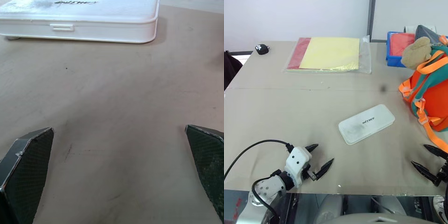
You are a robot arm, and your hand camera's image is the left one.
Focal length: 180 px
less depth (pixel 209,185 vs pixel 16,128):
pixel 209,185
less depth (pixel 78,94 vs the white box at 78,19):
pixel 78,94
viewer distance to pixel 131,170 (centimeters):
9.5
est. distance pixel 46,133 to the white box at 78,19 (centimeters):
13.4
